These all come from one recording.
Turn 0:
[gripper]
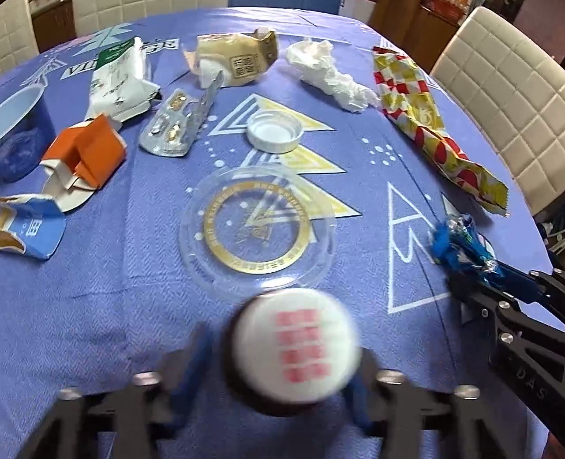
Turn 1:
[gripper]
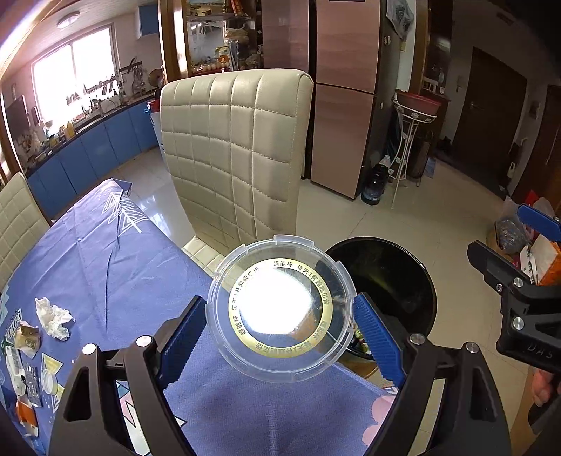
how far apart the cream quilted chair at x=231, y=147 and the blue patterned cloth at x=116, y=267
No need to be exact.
0.27 m
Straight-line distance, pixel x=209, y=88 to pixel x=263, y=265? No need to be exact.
0.35 m
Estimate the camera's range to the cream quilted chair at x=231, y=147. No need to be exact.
0.34 m
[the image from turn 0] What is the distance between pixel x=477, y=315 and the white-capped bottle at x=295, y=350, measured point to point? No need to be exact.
0.16 m
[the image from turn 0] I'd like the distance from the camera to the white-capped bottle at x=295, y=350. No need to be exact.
0.07 m
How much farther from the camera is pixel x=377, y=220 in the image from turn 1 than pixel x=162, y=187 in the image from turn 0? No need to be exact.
1.24 m
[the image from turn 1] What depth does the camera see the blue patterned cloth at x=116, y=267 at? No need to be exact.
0.25 m
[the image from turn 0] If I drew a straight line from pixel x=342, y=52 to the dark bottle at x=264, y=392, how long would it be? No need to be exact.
0.40 m
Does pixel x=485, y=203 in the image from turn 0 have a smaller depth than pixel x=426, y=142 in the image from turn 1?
yes
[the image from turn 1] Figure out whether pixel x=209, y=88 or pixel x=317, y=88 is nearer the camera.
pixel x=209, y=88
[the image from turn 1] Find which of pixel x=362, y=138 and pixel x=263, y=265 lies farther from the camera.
pixel x=362, y=138
